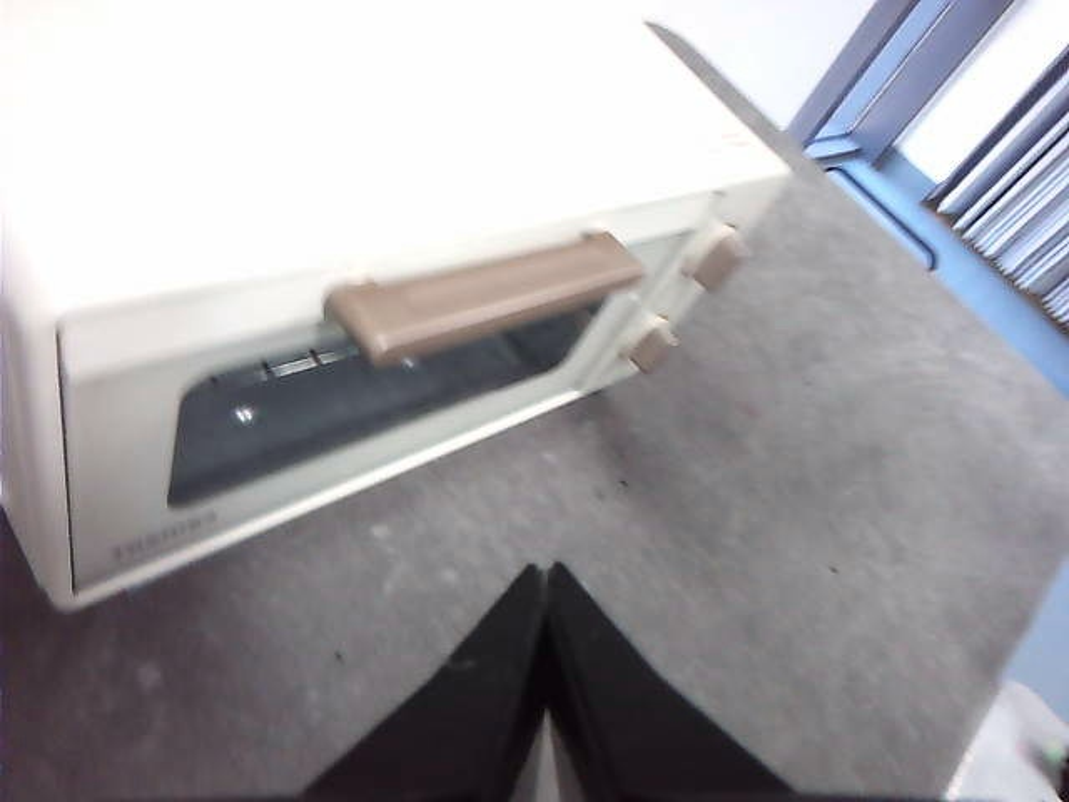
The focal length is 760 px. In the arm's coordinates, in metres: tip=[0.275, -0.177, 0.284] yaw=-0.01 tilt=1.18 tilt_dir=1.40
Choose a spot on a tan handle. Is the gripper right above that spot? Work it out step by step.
Tan handle: pixel (418, 316)
Where the gripper would land: below the picture
Gap right in the picture ≈ -0.024 m
Gap up in the picture ≈ 0.129 m
Picture right, in the arm's axes = (cos(yaw), sin(yaw)) = (cos(-0.01), sin(-0.01)) = (1.000, -0.010)
Picture up, in the arm's axes = (-sin(yaw), cos(yaw)) = (0.010, 1.000)
Move = gap right × picture right + gap up × picture up = -0.024 × (1.000, -0.010) + 0.129 × (0.010, 1.000) = (-0.023, 0.129) m
Target = tip + move = (0.275, -0.177) + (-0.023, 0.129) = (0.252, -0.048) m
Length of the move = √((-0.023)² + 0.129²) = 0.131 m
Lined up (within 0.02 m)? 0.131 ≥ 0.02, so no
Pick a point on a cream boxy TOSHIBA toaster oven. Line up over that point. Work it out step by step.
Cream boxy TOSHIBA toaster oven: pixel (324, 241)
Where the gripper would land: below the picture
Gap right in the picture ≈ -0.057 m
Gap up in the picture ≈ 0.132 m
Picture right, in the arm's axes = (cos(yaw), sin(yaw)) = (cos(-0.01), sin(-0.01)) = (1.000, -0.010)
Picture up, in the arm's axes = (-sin(yaw), cos(yaw)) = (0.010, 1.000)
Move = gap right × picture right + gap up × picture up = -0.057 × (1.000, -0.010) + 0.132 × (0.010, 1.000) = (-0.056, 0.133) m
Target = tip + move = (0.275, -0.177) + (-0.056, 0.133) = (0.219, -0.044) m
Length of the move = √((-0.056)² + 0.133²) = 0.144 m
Already lined up (within 0.02 m)? 0.144 ≥ 0.02, so no
